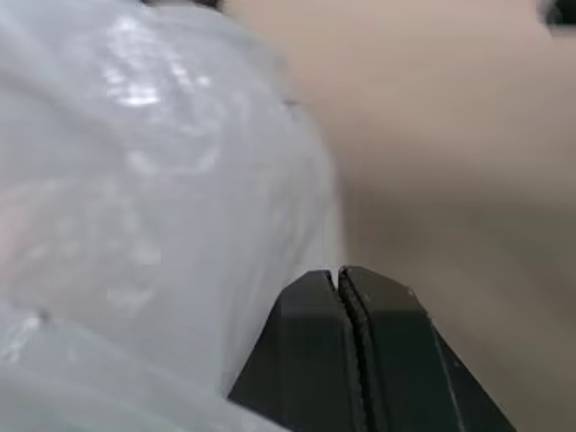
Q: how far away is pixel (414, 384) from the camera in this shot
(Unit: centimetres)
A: 6.6
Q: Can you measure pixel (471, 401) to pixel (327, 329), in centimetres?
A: 1.7
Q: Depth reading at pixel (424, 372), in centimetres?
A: 6.9
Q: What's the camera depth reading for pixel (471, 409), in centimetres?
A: 6.7
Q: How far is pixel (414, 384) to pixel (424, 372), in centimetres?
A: 0.3
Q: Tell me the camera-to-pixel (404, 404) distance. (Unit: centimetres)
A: 6.3
